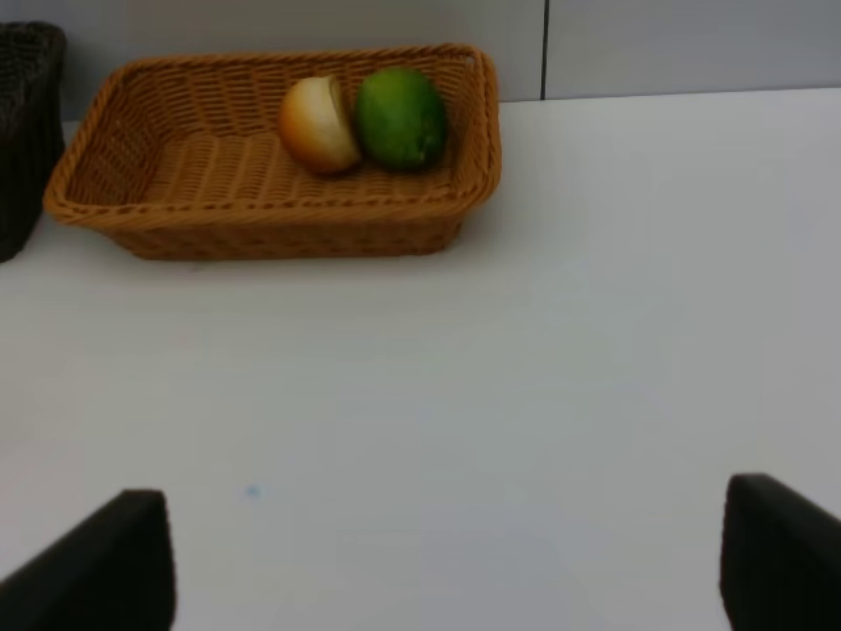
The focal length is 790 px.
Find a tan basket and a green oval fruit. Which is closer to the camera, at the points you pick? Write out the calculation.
Tan basket: at (176, 167), depth ≈ 60.9 cm
Green oval fruit: at (401, 112), depth ≈ 54.7 cm
Comparison: 54.7 < 60.9
Answer: green oval fruit
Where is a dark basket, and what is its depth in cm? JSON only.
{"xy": [33, 46], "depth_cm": 58.9}
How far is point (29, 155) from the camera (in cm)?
55.3
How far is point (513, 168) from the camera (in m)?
0.601
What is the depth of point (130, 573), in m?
0.107
